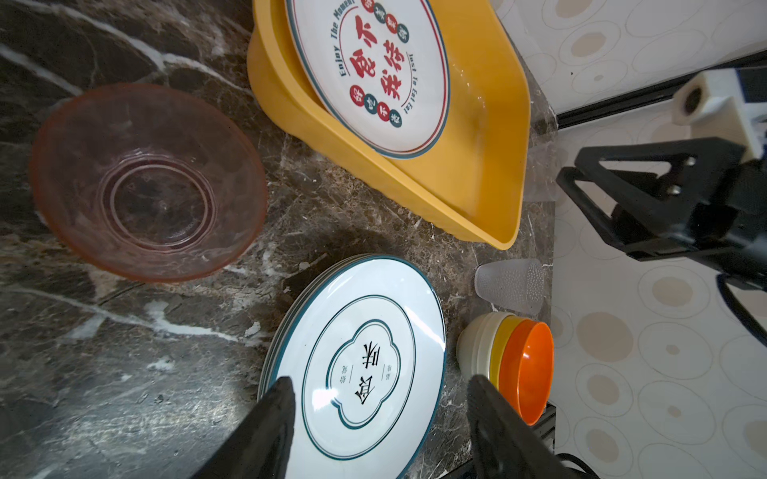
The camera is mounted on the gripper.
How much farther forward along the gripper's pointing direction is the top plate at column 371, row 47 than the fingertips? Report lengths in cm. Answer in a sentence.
The axial distance from the jaws to the top plate at column 371, row 47 is 25.4 cm.
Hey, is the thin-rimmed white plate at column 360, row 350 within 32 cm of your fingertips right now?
Yes.
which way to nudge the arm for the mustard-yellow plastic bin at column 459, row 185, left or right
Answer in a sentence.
To grasp the mustard-yellow plastic bin at column 459, row 185, the jaws have to slide right.
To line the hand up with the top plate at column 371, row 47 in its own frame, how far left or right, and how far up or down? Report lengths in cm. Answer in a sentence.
Aligning the claw with the top plate at column 371, row 47 in the end effector's frame takes 0.4 cm to the left and 12.8 cm up.
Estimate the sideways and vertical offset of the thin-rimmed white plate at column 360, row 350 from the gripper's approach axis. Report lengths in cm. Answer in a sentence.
The in-plane displacement from the gripper axis to the thin-rimmed white plate at column 360, row 350 amounts to 1.5 cm to the left and 11.0 cm down.
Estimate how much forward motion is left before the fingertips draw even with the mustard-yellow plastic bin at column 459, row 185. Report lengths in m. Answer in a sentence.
For the fingertips to be even with the mustard-yellow plastic bin at column 459, row 185, the arm must advance 0.316 m.
